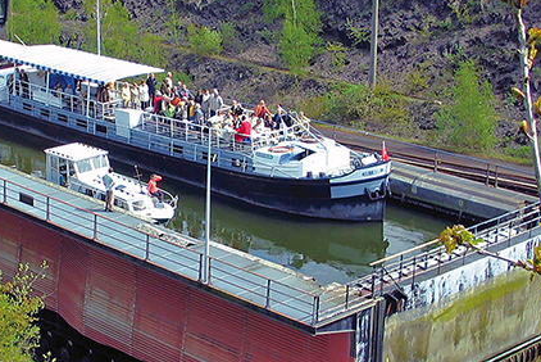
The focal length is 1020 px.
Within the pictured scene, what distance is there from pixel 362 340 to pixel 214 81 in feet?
142

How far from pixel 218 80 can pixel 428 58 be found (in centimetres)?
1276

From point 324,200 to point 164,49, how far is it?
3731cm

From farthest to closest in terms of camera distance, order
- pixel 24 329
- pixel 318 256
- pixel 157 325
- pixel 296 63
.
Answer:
pixel 296 63 → pixel 318 256 → pixel 157 325 → pixel 24 329

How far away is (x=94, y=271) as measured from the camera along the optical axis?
25.0 m

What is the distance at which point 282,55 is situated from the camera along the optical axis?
57726 mm

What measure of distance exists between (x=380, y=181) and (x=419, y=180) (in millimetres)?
1760

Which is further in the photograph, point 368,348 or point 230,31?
point 230,31

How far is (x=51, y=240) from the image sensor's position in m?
26.3

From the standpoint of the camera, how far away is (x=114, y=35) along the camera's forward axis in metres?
54.6

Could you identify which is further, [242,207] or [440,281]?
[242,207]

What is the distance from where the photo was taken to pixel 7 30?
5473 cm

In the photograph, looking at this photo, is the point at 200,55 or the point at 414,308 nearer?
the point at 414,308

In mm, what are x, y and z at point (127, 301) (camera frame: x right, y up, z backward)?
(-3407, -2866, -24237)

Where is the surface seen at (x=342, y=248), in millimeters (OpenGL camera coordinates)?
(2014, -1899, -29227)

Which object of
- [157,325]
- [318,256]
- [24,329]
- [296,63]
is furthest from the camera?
[296,63]

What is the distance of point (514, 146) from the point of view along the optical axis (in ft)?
156

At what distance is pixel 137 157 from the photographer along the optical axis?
3363cm

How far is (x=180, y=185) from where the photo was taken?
107ft

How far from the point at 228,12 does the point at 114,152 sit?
3581 cm

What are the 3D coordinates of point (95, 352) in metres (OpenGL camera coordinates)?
(-4.39, -4.31, -25.40)

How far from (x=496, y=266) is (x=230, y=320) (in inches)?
254

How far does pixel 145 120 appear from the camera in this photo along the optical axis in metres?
33.5
